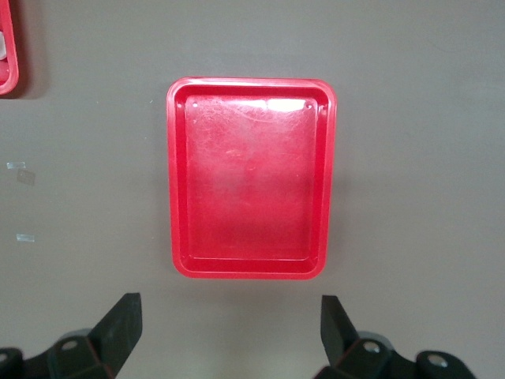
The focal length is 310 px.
| the red tray @ x=251, y=141 width | 10.4 inches. |
| viewer distance to the red tray @ x=251, y=141 | 20.1 inches. |
| distance between the red tray @ x=251, y=141 and the tape @ x=21, y=237 | 17.6 inches. |
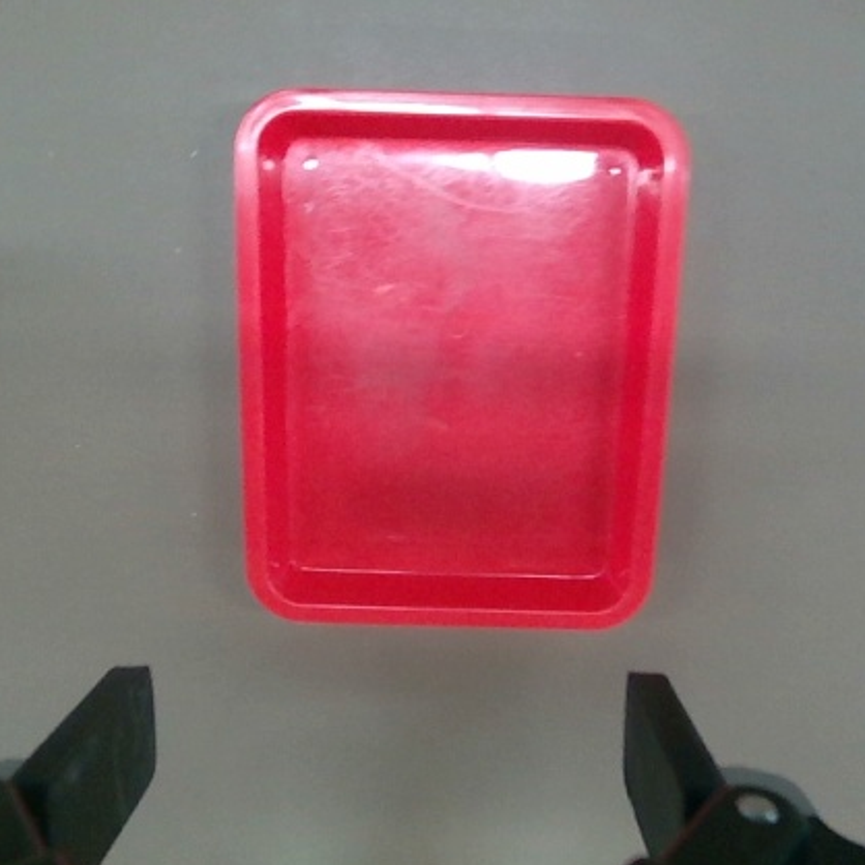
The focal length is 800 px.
| the glossy red plastic tray @ x=460, y=259 width | 10.3 inches. |
| viewer distance to the glossy red plastic tray @ x=460, y=259 | 19.8 inches. |
